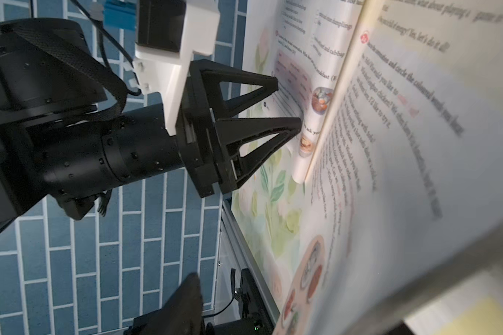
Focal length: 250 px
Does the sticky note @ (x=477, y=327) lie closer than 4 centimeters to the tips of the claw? No.
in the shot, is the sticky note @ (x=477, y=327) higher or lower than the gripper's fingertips Lower.
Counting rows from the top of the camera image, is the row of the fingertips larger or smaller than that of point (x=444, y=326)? Smaller.
